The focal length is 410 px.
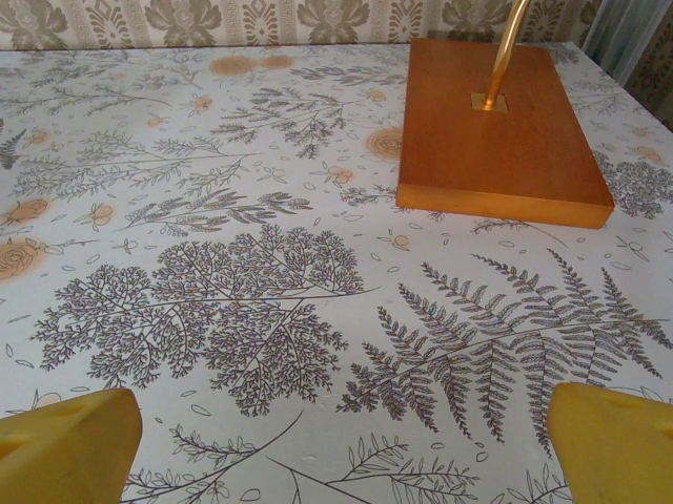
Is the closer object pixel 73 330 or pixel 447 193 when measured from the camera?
pixel 73 330

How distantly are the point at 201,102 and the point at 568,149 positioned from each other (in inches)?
10.67

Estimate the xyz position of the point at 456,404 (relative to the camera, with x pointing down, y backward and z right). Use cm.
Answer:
(6.4, -17.0, 4.9)

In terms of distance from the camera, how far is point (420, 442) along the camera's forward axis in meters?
0.160

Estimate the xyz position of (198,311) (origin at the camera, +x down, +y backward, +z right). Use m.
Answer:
(0.029, -0.198, -0.068)

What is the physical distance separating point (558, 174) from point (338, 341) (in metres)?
0.169

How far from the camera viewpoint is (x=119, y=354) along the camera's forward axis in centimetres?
18.2

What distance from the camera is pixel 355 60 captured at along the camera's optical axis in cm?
38.0

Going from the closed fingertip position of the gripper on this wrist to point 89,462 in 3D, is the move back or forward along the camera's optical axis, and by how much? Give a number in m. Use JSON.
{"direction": "back", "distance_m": 0.017}

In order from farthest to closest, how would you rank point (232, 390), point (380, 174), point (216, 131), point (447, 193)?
1. point (216, 131)
2. point (380, 174)
3. point (447, 193)
4. point (232, 390)

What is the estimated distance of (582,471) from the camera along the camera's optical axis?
83 millimetres

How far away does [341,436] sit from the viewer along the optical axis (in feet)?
0.527

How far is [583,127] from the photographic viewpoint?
312mm

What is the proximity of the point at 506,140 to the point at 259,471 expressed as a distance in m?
0.240

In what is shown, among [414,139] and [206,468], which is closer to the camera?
[206,468]

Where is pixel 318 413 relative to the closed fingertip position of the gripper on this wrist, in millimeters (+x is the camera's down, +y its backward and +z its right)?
(30, -73, -10)

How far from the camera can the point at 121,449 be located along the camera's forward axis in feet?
0.286

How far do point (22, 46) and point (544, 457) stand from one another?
527 millimetres

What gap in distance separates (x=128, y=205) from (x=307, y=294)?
0.128m

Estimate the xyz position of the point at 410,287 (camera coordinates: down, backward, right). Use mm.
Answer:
(18, -209, 36)

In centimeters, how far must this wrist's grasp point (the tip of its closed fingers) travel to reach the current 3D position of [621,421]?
5.3

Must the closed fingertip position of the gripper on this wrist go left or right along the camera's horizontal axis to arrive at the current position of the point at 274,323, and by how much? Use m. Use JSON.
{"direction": "left", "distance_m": 0.032}

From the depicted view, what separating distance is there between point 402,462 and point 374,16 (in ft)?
1.301

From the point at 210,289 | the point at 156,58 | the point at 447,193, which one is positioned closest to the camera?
the point at 210,289

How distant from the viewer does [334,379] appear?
6.93 inches

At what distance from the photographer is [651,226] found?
0.791ft

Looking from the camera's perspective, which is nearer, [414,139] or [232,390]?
[232,390]
